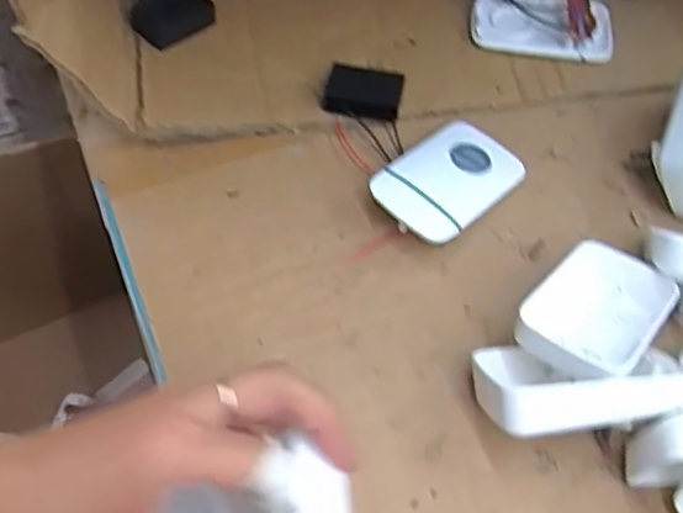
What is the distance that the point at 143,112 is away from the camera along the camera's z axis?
1.393 ft

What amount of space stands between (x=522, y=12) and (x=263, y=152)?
21.7 cm

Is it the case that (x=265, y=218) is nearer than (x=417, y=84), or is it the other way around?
(x=265, y=218)

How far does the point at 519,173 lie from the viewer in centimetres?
42.5

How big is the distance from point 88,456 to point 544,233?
0.290 meters

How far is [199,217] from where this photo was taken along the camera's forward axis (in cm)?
41.1

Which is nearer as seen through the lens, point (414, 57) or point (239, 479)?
point (239, 479)

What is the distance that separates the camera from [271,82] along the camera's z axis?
1.484 ft

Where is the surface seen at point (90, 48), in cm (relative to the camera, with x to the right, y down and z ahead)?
(-14.3, -11.8, 39.0)

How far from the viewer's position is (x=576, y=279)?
14.65 inches

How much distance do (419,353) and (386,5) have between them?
0.257 metres

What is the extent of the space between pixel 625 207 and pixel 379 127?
16.3cm

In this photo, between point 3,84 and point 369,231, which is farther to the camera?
point 3,84

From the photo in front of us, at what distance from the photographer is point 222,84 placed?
44.6 cm

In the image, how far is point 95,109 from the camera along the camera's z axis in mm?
446

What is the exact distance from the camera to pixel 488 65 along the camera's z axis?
46.8cm

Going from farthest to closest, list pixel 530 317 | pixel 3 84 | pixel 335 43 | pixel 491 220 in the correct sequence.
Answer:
pixel 3 84 → pixel 335 43 → pixel 491 220 → pixel 530 317

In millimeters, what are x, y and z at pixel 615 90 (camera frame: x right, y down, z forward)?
(188, -114, 469)

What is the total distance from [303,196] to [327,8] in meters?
0.153

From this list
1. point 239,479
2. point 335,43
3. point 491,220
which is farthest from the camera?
point 335,43

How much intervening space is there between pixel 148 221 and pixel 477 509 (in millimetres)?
245

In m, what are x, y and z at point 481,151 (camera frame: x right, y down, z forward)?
(0.087, -0.066, 0.426)

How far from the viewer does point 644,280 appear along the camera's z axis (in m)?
0.379
